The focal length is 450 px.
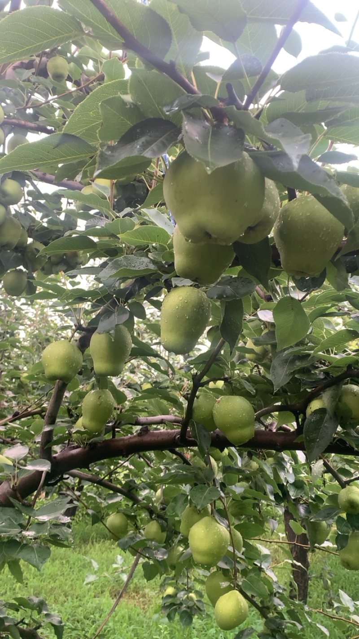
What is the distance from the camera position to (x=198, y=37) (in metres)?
0.48

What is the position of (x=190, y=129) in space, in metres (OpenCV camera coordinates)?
(0.01, -0.18, 0.42)

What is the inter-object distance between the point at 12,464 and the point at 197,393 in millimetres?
563

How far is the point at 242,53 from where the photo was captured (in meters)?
0.50

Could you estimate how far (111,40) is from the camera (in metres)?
0.48

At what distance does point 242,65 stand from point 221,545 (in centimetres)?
110

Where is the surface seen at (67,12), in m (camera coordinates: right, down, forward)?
(-0.12, -0.33, 0.48)

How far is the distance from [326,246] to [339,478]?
879 mm

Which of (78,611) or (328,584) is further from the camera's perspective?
(78,611)

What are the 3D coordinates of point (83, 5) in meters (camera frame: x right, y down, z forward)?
(-0.10, -0.32, 0.46)

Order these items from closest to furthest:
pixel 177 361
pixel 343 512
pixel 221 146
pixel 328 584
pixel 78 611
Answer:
pixel 221 146 < pixel 343 512 < pixel 328 584 < pixel 78 611 < pixel 177 361

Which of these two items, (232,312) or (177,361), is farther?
(177,361)

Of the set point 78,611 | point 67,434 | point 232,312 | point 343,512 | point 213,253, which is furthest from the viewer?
point 78,611

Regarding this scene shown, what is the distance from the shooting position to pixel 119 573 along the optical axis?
11.1 ft

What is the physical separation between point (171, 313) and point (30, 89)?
1749mm

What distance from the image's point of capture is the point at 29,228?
172 centimetres

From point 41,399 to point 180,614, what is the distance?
120cm

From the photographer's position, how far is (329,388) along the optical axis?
1.06 metres

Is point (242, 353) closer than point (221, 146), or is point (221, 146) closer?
point (221, 146)

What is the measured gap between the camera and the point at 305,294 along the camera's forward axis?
90 cm

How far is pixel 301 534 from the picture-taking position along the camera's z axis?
132 inches

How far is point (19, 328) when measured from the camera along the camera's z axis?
3.59m

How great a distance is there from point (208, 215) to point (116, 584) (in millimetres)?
4249
